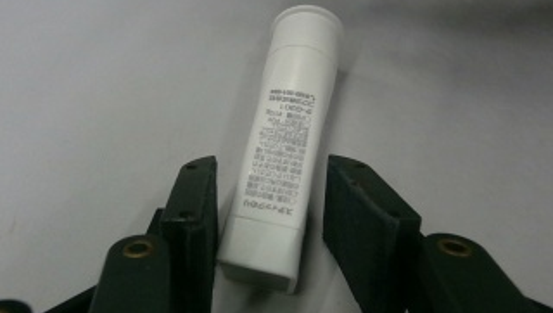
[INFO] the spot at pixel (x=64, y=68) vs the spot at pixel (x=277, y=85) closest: spot at pixel (x=277, y=85)
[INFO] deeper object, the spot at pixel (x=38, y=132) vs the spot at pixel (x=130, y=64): spot at pixel (x=130, y=64)
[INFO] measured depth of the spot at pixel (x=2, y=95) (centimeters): 14
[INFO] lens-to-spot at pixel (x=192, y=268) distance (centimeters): 7
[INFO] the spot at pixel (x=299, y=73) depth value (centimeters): 12
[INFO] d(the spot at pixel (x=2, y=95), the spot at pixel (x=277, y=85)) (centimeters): 11
